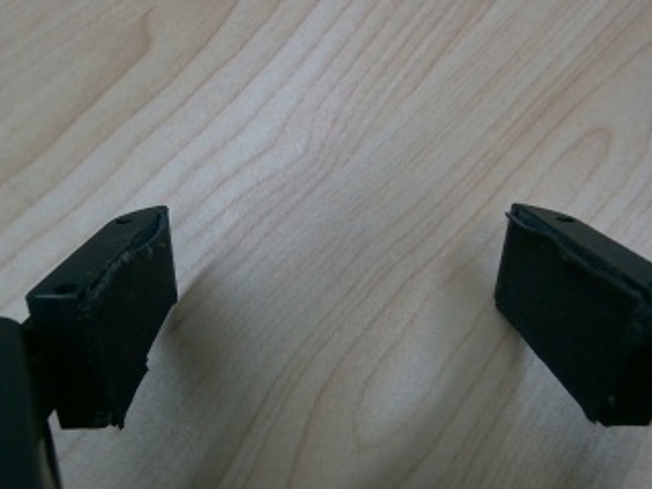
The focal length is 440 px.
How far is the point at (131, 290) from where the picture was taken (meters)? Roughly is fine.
0.07 meters or so.
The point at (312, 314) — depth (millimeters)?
That's 102 millimeters.
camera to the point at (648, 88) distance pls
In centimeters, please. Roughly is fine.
About 13 centimeters.
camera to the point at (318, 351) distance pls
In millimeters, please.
Approximately 99 millimeters.
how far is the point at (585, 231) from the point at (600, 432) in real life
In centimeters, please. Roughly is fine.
Somewhere around 5 centimeters.
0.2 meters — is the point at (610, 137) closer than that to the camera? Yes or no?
yes
